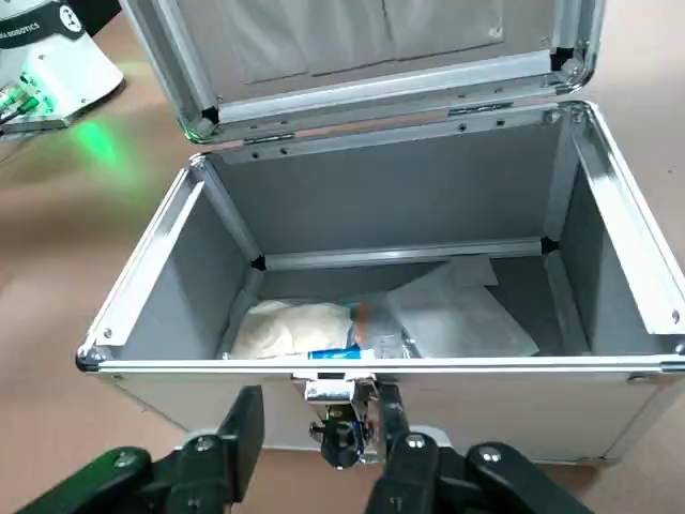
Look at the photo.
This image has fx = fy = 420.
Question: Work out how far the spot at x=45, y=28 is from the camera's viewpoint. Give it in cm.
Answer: 62.6 cm

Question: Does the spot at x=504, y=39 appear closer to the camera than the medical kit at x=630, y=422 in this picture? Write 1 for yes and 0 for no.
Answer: 0

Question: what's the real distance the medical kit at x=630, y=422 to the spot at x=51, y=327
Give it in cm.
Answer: 44.0 cm

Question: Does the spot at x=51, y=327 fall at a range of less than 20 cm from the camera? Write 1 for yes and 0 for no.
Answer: 0

